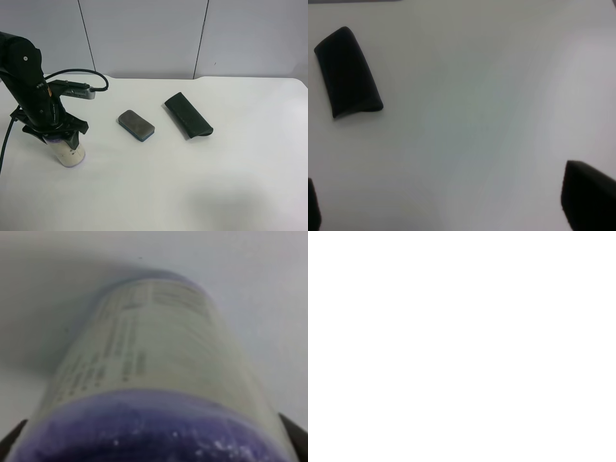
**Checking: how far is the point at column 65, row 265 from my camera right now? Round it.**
16cm.

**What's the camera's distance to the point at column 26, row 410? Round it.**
19cm.

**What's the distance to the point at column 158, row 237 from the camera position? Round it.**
16cm.

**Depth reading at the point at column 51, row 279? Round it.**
17cm.

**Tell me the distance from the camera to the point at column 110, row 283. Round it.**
17cm.

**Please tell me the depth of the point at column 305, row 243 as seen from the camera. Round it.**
17cm.

